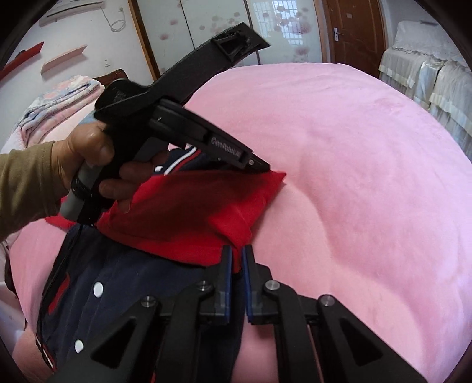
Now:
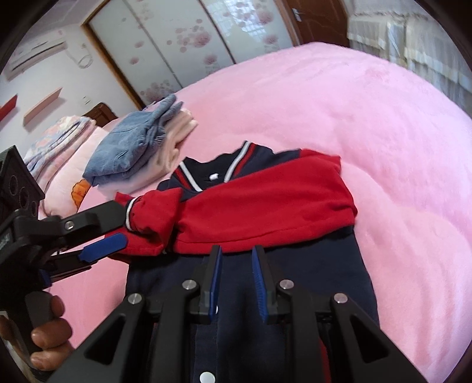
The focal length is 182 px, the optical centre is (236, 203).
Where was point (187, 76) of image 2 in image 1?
hidden
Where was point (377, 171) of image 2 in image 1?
[327, 210]
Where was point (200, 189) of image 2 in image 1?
hidden
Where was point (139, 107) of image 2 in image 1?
hidden
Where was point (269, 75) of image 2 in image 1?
[276, 81]
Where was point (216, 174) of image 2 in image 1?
[160, 167]
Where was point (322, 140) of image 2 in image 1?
[281, 156]
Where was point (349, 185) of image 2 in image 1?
[276, 218]
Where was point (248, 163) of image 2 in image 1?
[190, 164]
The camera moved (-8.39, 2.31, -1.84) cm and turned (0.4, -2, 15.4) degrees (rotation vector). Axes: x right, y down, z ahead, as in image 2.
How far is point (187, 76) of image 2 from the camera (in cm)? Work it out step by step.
Same point in image 1: hidden, so can't triangulate
Depth by eye: about 168.1 cm
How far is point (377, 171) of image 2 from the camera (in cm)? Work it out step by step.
Same point in image 1: (327, 210)
Lens distortion: too large to triangulate
Depth by eye: about 17.2 cm
